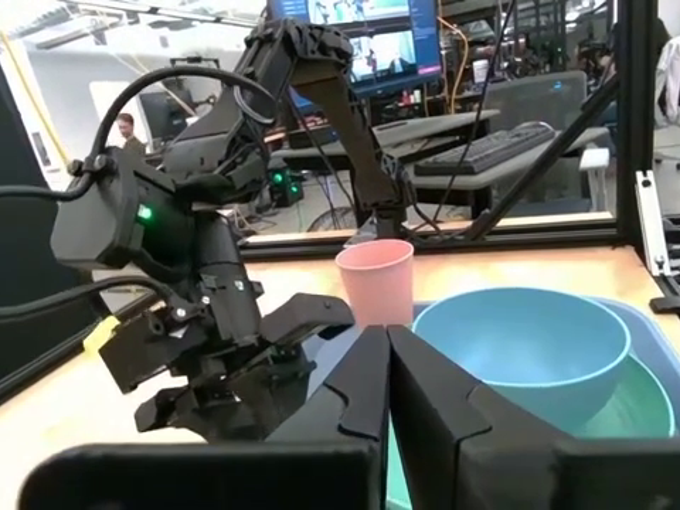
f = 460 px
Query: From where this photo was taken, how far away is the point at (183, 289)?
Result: Roughly 30.1 centimetres.
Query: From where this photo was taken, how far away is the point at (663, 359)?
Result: Roughly 36.9 centimetres.
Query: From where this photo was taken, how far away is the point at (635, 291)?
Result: Roughly 52.8 centimetres.
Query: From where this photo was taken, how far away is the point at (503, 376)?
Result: Roughly 37.1 centimetres.
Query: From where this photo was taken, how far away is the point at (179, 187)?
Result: Roughly 31.3 centimetres.
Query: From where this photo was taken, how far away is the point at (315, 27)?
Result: Roughly 49.5 centimetres.
